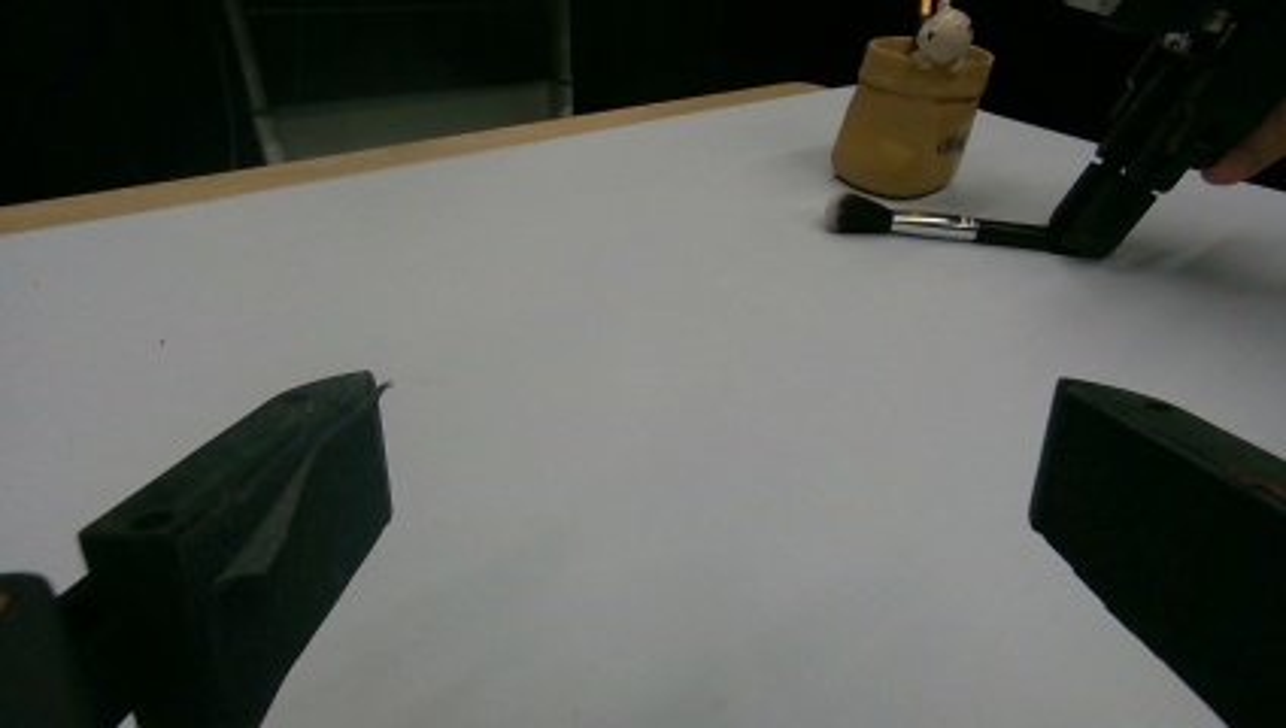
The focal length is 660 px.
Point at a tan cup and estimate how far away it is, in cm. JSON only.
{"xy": [914, 107], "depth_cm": 36.4}
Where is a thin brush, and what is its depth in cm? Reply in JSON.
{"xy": [859, 216], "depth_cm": 34.6}
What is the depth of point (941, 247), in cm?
34.8
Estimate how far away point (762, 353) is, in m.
0.261
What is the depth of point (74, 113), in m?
1.241
